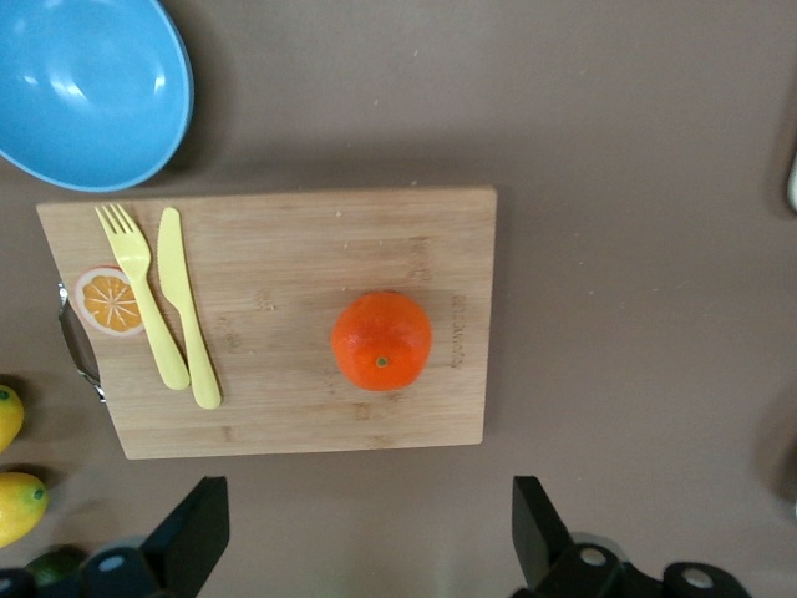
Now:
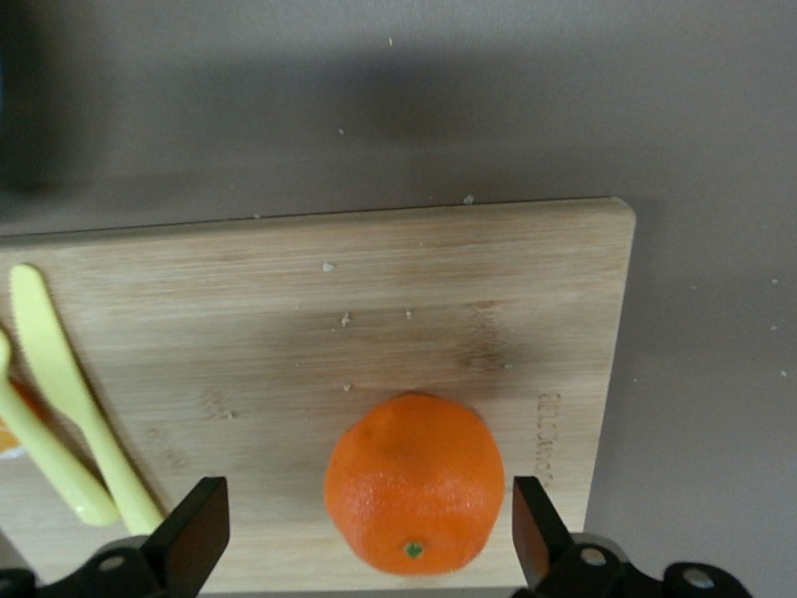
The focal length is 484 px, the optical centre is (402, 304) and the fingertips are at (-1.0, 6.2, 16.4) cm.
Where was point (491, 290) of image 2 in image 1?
[424, 230]
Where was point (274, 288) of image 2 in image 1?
[308, 226]
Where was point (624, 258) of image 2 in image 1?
[493, 214]
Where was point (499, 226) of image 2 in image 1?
[428, 194]
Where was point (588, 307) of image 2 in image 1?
[476, 241]
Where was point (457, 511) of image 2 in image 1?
[406, 339]
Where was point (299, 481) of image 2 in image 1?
[309, 358]
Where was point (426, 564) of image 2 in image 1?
[389, 374]
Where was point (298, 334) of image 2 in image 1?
[318, 254]
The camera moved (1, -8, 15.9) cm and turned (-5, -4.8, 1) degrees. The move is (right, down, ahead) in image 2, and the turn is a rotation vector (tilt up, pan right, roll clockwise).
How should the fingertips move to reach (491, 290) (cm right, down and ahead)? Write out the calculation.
Match in image 1: (424, 230)
Lens distortion: small
Corrected for the turn = (424, 230) rotated by (5, 4.8, -1) degrees = (464, 185)
Parallax in y = 185 - 290 = -105 px
Pixels from centre = 185 - 304 = -119 px
Depth = (focal length · move down - pixels from centre · move ahead) / parallax = (484 · (-8) - (-119) · 15.9) / (-105) = (-3872 - (-1892.1)) / (-105) = -1979.9 / (-105) = 18.9 cm
Right of the camera = (x - centre x) · depth / focal length = (491 - 402) · 18.9 / 484 = 3.5 cm
Down from the camera = (y - centre y) · depth / focal length = (290 - 304) · 18.9 / 484 = -0.5 cm
Offset = (right, down, depth) - fingertips = (3.5, -0.5, 18.9) - (-1.0, 6.2, 16.4) = (4.5, -6.7, 2.5) cm
Between the fingers? no
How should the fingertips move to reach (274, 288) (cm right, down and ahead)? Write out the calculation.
Match in image 1: (308, 226)
Lens distortion: small
Corrected for the turn = (308, 226) rotated by (5, 4.8, -1) degrees = (347, 185)
Parallax in y = 185 - 288 = -103 px
Pixels from centre = 185 - 304 = -119 px
Depth = (focal length · move down - pixels from centre · move ahead) / parallax = (484 · (-8) - (-119) · 15.9) / (-103) = (-3872 - (-1892.1)) / (-103) = -1979.9 / (-103) = 19.2 cm
Right of the camera = (x - centre x) · depth / focal length = (274 - 402) · 19.2 / 484 = -5.1 cm
Down from the camera = (y - centre y) · depth / focal length = (288 - 304) · 19.2 / 484 = -0.6 cm
Offset = (right, down, depth) - fingertips = (-5.1, -0.6, 19.2) - (-1.0, 6.2, 16.4) = (-4.1, -6.8, 2.8) cm
Between the fingers? no
